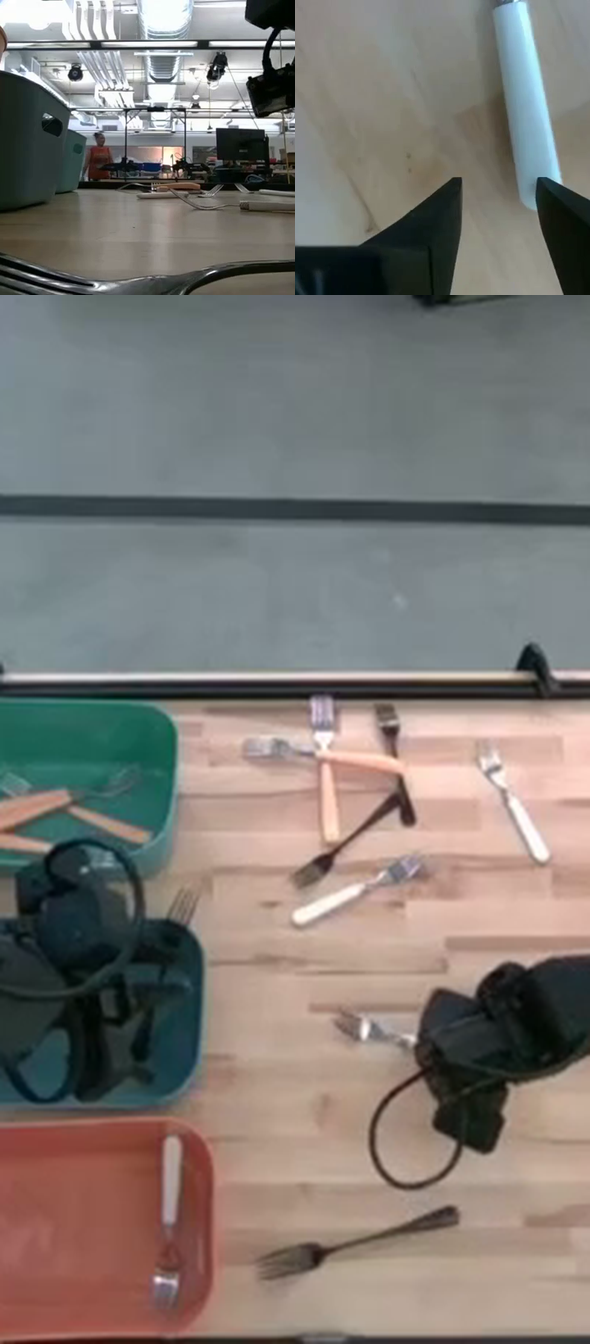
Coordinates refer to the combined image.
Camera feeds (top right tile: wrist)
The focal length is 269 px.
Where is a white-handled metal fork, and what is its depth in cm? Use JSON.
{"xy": [524, 106], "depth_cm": 10.5}
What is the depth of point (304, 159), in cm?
12.9
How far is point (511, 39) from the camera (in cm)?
10.2
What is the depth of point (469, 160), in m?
0.12
